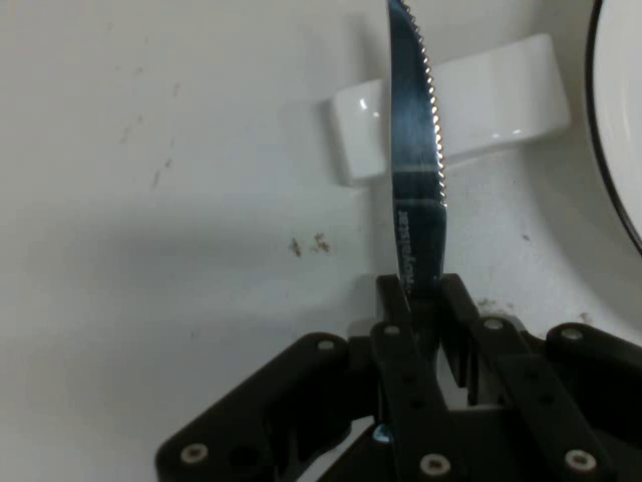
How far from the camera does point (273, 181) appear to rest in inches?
8.54

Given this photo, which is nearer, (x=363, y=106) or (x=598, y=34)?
(x=598, y=34)

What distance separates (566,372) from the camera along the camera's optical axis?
0.142 m

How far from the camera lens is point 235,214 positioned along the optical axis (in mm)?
218

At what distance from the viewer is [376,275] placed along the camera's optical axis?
214 millimetres

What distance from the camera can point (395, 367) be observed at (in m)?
0.125

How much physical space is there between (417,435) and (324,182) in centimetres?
12.8

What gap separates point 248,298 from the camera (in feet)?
0.715

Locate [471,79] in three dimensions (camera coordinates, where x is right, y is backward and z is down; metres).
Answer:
(0.048, -0.194, -0.051)

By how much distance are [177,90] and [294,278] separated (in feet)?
0.262

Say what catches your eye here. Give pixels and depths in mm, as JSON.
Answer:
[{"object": "serrated blade", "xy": [413, 151], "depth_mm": 180}]

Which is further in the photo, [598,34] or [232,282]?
[232,282]

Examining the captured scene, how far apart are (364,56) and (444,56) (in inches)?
1.09

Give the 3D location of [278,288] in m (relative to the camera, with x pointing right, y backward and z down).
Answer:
(-0.016, -0.217, 0.017)

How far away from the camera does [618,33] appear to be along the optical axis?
17.9 cm

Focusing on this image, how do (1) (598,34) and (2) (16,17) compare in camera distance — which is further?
(2) (16,17)

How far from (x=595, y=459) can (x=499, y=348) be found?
1.82 inches

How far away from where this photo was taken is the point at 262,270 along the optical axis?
0.217 m
